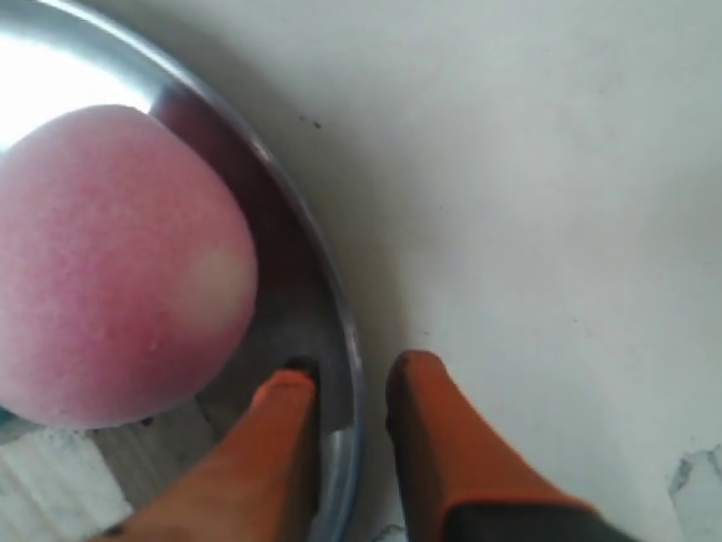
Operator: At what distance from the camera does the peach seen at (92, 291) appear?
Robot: 0.132 m.
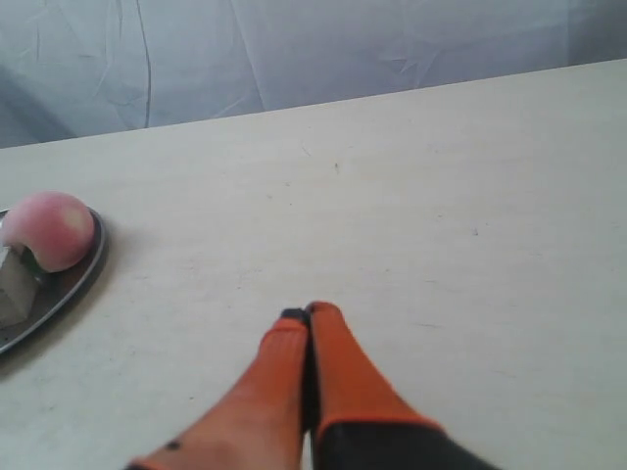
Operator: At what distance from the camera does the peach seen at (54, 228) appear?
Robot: 0.438 m.
